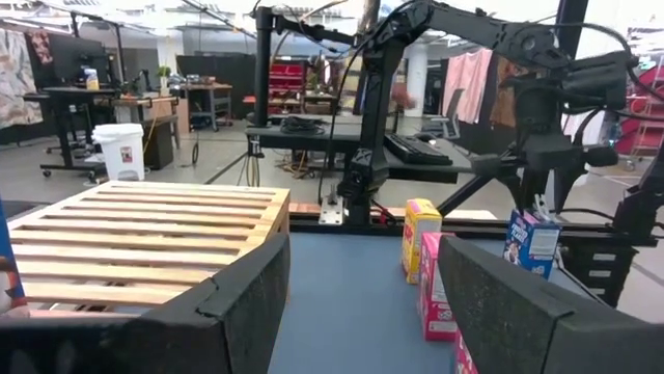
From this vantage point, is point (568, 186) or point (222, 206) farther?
point (568, 186)

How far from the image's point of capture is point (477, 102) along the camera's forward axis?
4908mm

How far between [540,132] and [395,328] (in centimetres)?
33.9

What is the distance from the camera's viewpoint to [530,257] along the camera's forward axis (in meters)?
0.515

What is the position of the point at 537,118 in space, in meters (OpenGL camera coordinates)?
(0.287, 0.101, -0.472)

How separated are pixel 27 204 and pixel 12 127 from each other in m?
2.617

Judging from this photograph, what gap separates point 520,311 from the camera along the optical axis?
2.61 inches

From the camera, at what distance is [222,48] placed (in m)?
5.263

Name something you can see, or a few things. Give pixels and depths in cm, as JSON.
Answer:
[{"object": "blue box", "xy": [531, 241], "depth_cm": 50.6}]

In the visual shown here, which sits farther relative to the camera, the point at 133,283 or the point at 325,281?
the point at 325,281

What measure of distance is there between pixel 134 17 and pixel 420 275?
578.6 centimetres

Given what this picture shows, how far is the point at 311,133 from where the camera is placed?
3.700 ft

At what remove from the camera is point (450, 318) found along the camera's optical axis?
16.38 inches

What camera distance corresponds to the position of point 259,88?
3.871 ft

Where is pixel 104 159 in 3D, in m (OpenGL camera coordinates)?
(-2.572, 0.343, -3.712)

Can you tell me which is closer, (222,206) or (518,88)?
(222,206)

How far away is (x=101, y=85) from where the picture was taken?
3656mm

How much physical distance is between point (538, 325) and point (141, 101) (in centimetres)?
464.3
